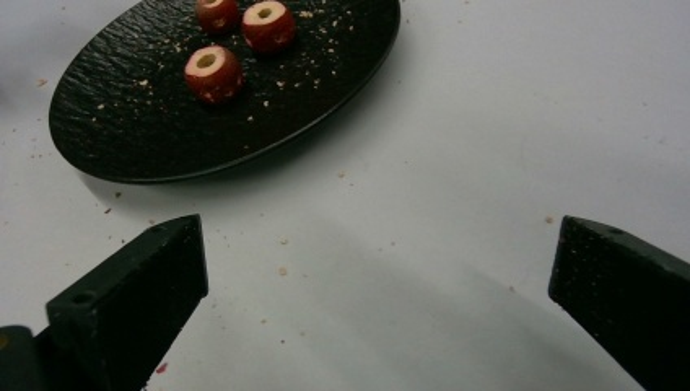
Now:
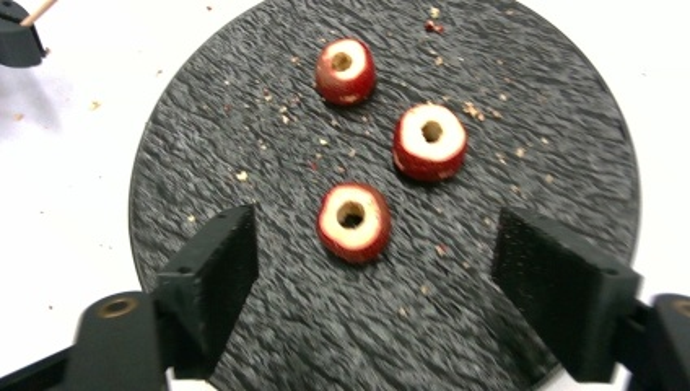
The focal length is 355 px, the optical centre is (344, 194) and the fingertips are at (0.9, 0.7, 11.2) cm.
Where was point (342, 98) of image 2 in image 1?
[214, 24]
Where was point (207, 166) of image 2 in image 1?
[116, 81]
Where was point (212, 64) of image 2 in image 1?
[126, 27]
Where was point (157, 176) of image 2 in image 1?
[76, 88]
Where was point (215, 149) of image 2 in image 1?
[125, 73]
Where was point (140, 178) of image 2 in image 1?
[63, 89]
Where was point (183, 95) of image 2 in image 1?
[102, 45]
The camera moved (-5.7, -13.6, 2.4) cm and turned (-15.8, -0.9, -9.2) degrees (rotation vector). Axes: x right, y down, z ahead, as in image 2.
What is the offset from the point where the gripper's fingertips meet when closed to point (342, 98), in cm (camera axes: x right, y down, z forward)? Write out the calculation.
In image 1: (214, 24)
Lens distortion: small
Without the rotation = (214, 24) rotated by (15.8, 0.9, 9.2) degrees = (237, -141)
Disparity in y = -141 - 98 = -239 px
Pixels from centre = -141 - 194 = -335 px
Depth = (focal length · move down - pixels from centre · move ahead) / disparity = (355 · (-13.6) - (-335) · 2.4) / (-239) = (-4828 - (-804)) / (-239) = -4024 / (-239) = 16.8 cm
Right of the camera = (x - centre x) · depth / focal length = (342 - 344) · 16.8 / 355 = -0.1 cm
Down from the camera = (y - centre y) · depth / focal length = (98 - 194) · 16.8 / 355 = -4.5 cm
From the fingertips = (right, down, depth) - fingertips = (-0.1, -4.5, 16.8) - (0.9, 0.7, 11.2) = (-1.0, -5.2, 5.6) cm
Between the fingers? no
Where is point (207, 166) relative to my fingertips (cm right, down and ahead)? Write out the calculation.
In image 1: (116, 81)
Lens distortion: small
Without the rotation = (116, 81) rotated by (15.8, 0.9, 9.2) degrees = (121, -81)
Disparity in y = -81 - 166 = -247 px
Pixels from centre = -81 - 194 = -275 px
Depth = (focal length · move down - pixels from centre · move ahead) / disparity = (355 · (-13.6) - (-275) · 2.4) / (-247) = (-4828 - (-660)) / (-247) = -4168 / (-247) = 16.9 cm
Right of the camera = (x - centre x) · depth / focal length = (207 - 344) · 16.9 / 355 = -6.5 cm
Down from the camera = (y - centre y) · depth / focal length = (166 - 194) · 16.9 / 355 = -1.3 cm
From the fingertips = (right, down, depth) - fingertips = (-6.5, -1.3, 16.9) - (0.9, 0.7, 11.2) = (-7.4, -2.0, 5.7) cm
Between the fingers? no
